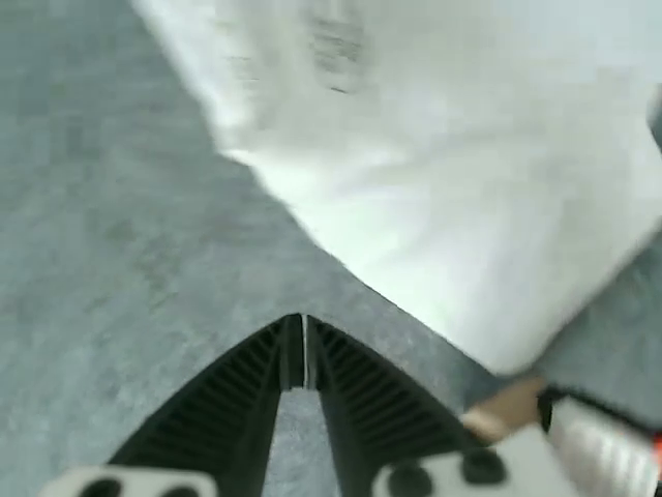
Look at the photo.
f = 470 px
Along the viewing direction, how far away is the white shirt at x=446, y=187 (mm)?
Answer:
193 millimeters
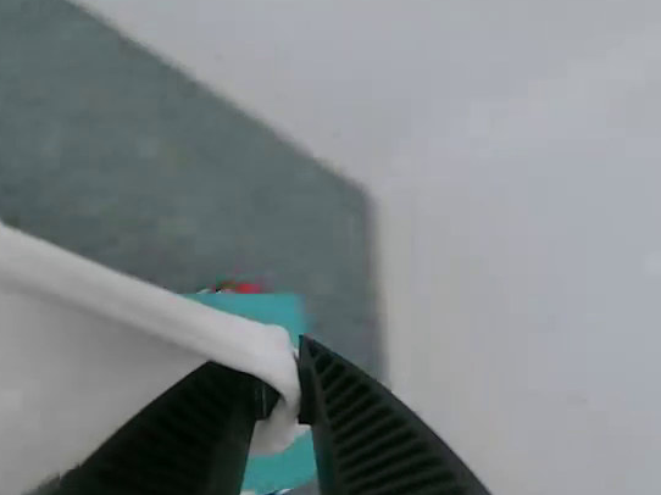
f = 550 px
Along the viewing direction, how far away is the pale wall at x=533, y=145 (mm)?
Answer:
608 millimeters
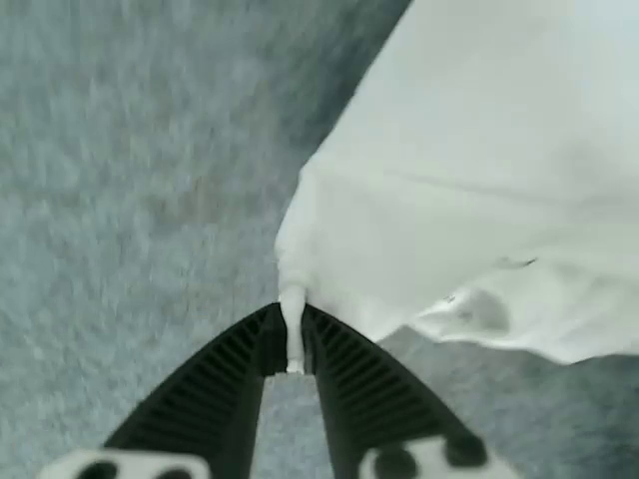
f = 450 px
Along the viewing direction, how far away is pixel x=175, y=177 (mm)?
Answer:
193 millimeters
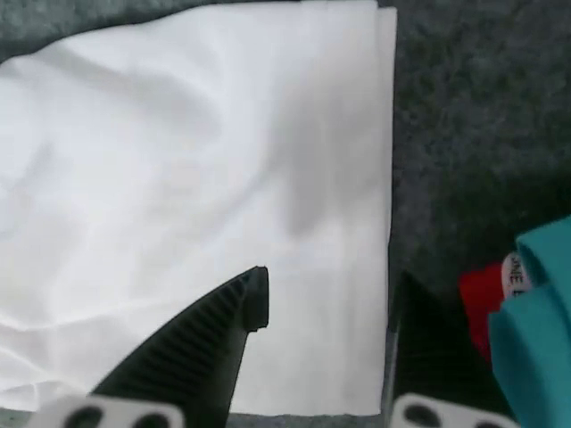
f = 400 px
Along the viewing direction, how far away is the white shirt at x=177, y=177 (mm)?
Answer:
140 millimeters
